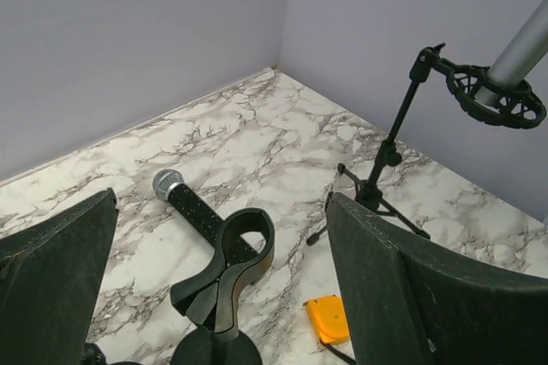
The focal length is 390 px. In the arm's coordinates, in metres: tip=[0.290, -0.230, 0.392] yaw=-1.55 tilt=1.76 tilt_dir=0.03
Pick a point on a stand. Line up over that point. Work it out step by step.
Stand: at (519, 109)
Going straight down, the gripper lands: below the image
Error right in the image ≈ 0.304 m
Error up in the image ≈ 0.226 m
Image right, in the arm's axes = (cos(yaw), sin(yaw)) = (cos(-1.55), sin(-1.55)) = (0.021, -1.000)
Image up, in the arm's axes = (-sin(yaw), cos(yaw)) = (1.000, 0.021)
Move = error right × image right + error up × image up = 0.304 × (0.021, -1.000) + 0.226 × (1.000, 0.021) = (0.232, -0.299) m
Target = tip + move = (0.290, -0.230) + (0.232, -0.299) = (0.522, -0.529) m
Distance to move = √(0.232² + (-0.299)²) = 0.378 m
Lined up before moving (within 0.02 m)? 0.378 ≥ 0.02, so no
